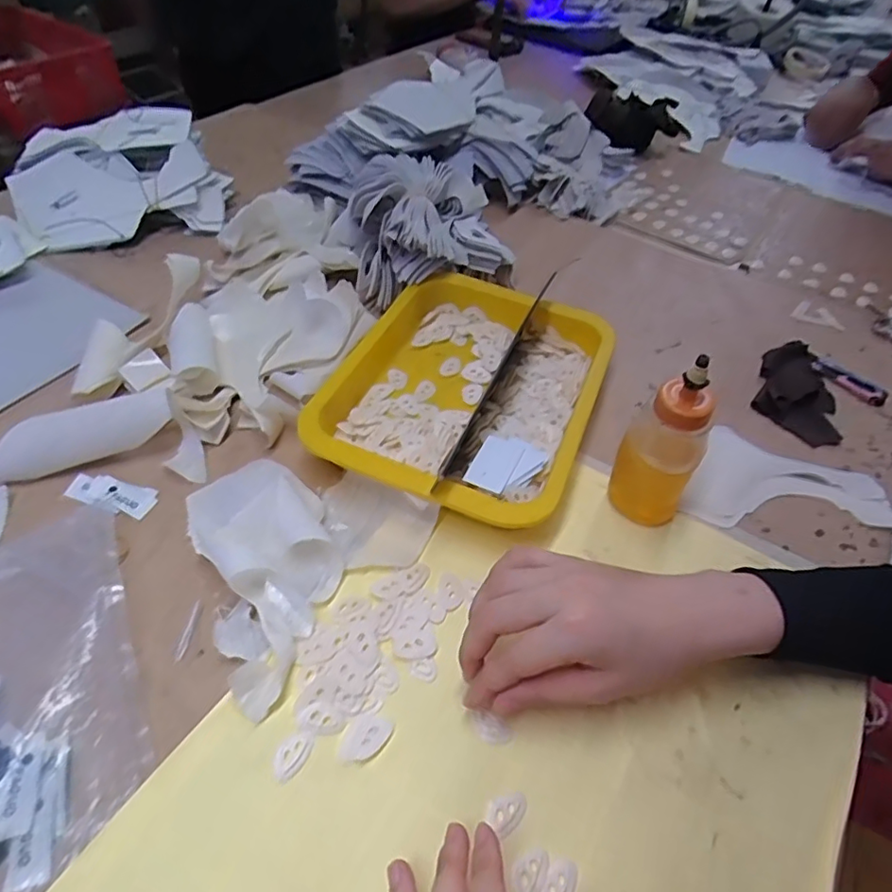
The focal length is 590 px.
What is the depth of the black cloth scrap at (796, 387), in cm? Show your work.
Opposite edges: (801, 341), (802, 441)
Physical span: about 9.1 cm
Span in the image = sqrt((802 - 801)^2 + (441 - 341)^2) = 100 px
Depth = focal length * physical span / span in the image = 590 * 9.1 / 100 = 53.7 cm
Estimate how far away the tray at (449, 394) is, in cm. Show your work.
Opposite edges: (305, 404), (564, 496)
Physical span: about 22.8 cm
Span in the image = sqrt((564 - 305)^2 + (496 - 404)^2) = 275 px
Depth = focal length * physical span / span in the image = 590 * 22.8 / 275 = 48.9 cm
